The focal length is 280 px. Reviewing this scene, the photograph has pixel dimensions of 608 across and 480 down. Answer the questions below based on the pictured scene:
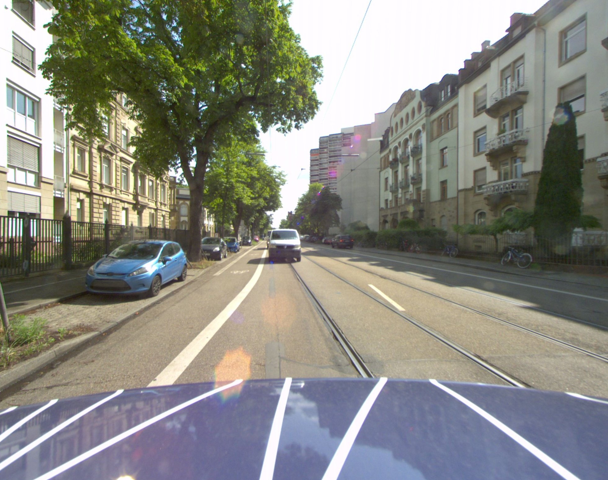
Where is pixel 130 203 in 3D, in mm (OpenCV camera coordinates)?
(-17104, -3623, 26771)

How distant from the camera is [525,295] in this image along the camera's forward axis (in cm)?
838

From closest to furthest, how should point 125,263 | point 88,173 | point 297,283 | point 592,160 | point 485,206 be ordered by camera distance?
point 125,263, point 297,283, point 592,160, point 88,173, point 485,206

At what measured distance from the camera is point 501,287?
955 centimetres

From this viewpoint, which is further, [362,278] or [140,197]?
[140,197]

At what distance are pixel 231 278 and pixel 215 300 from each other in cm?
373

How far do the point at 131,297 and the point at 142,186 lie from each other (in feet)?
89.5

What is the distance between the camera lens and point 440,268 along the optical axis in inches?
588

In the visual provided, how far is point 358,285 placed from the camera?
9.38 meters

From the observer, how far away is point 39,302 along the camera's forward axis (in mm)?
6323

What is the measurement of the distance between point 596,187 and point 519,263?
799cm

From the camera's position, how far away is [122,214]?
83.3 ft

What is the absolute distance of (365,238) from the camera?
1414 inches

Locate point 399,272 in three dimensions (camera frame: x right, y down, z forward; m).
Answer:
(4.18, 1.44, 12.66)

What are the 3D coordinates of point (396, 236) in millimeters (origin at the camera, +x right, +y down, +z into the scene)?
(8835, -327, 27585)

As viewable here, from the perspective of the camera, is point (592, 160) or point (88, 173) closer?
point (592, 160)

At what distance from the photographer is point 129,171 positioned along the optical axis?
2643 centimetres

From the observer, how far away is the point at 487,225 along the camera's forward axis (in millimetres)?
21140

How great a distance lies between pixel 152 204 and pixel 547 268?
113 feet

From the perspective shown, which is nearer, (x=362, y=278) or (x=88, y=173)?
(x=362, y=278)

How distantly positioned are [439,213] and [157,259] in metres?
30.2

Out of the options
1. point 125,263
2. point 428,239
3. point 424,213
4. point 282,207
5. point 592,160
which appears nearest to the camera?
point 125,263

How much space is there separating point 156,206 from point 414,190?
31624 millimetres
